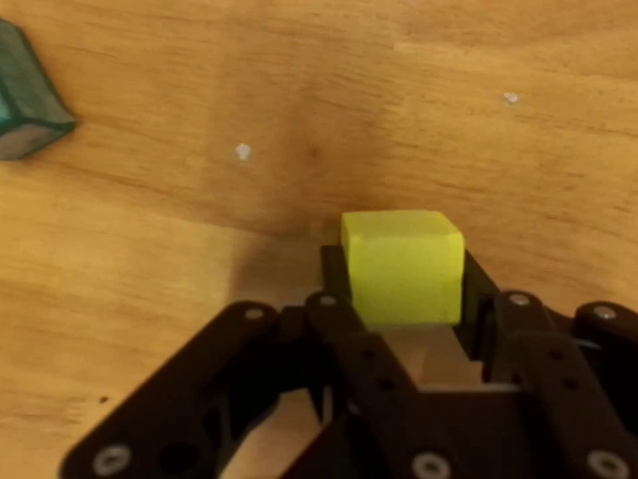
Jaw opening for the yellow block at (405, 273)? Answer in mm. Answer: Best guess: 35 mm.
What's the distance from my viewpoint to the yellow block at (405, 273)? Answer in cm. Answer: It's roughly 14.6 cm from the lens.
